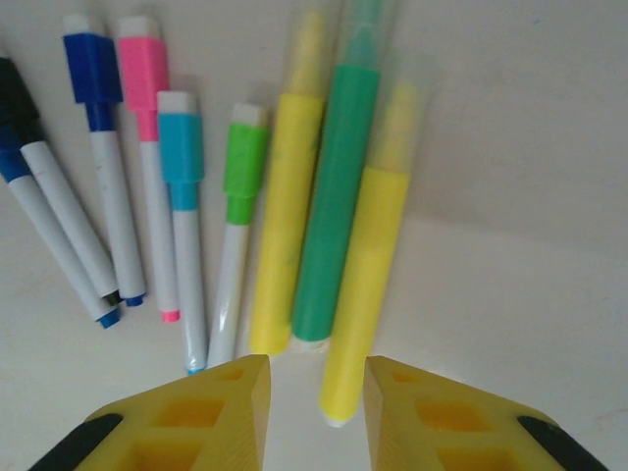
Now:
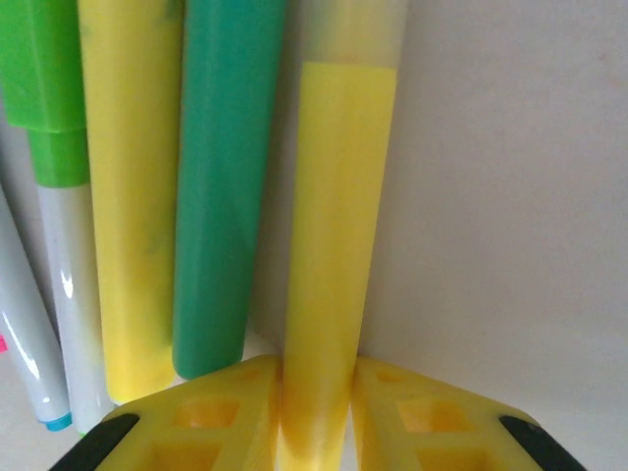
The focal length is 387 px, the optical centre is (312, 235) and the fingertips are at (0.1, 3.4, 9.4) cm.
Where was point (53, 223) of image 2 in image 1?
[228, 243]
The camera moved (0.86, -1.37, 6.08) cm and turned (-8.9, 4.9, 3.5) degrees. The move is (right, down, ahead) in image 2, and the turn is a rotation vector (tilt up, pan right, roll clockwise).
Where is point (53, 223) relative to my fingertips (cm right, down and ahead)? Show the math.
In image 1: (228, 243)
Lens distortion: small
Without the rotation = (228, 243) rotated by (8.9, -4.9, -3.5) degrees = (191, 188)
Parallax in x = 191 − 53 = 138 px
Pixels from centre = 191 − 312 = -121 px
Depth = (focal length × move right − pixels from centre × move ahead) ÷ parallax = (387 × 0.86 − (-121) × 6.08) ÷ 138 = (332.82 − (-735.68)) ÷ 138 = 1068.5 ÷ 138 = 7.7 cm
Right of the camera = (x − centre x) × depth ÷ focal length = (53 − 312) × 7.7 ÷ 387 = -5.2 cm
Down from the camera = (y − centre y) × depth ÷ focal length = (223 − 235) × 7.7 ÷ 387 = -0.2 cm
From the fingertips = (right, down, depth) − fingertips = (-5.2, -0.2, 7.7) − (0.1, 3.4, 9.4) = (-5.3, -3.6, -1.7) cm
Would closing now pinch that exact spot? no
